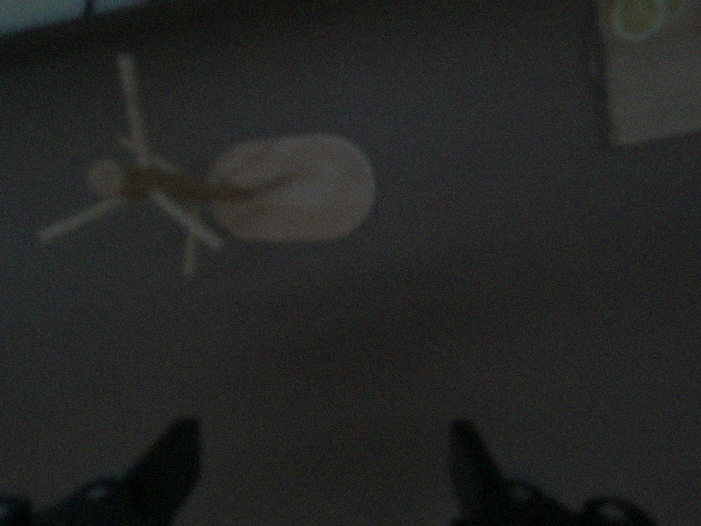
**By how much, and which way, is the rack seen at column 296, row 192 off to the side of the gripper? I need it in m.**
left: 0.066 m

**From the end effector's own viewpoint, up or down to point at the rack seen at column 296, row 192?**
up

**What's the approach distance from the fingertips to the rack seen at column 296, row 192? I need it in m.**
0.406 m

